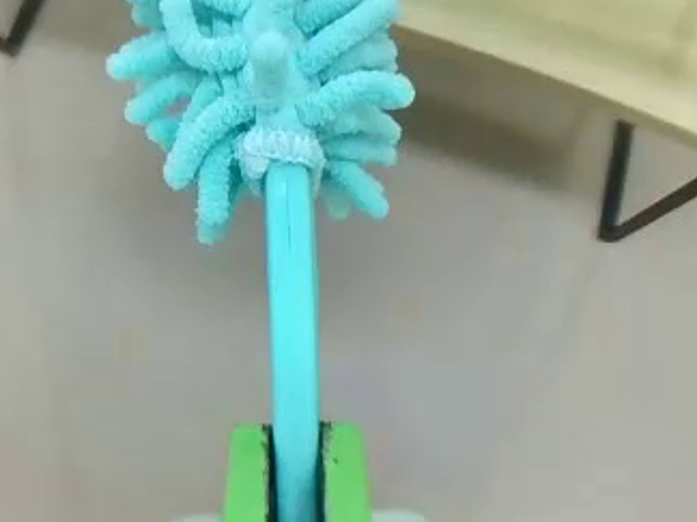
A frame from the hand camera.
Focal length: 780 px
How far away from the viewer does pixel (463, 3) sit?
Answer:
As far as I can tell, pixel (463, 3) is 29.9 centimeters from the camera.
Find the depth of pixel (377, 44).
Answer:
Pixel (377, 44) lies at roughly 15.6 centimeters from the camera.
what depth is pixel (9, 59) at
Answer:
As far as I can tell, pixel (9, 59) is 46.5 centimeters from the camera.
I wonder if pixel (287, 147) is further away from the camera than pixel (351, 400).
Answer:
Nope
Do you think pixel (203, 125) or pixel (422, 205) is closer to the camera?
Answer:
In the depth comparison of pixel (203, 125) and pixel (422, 205), the closer one is pixel (203, 125).
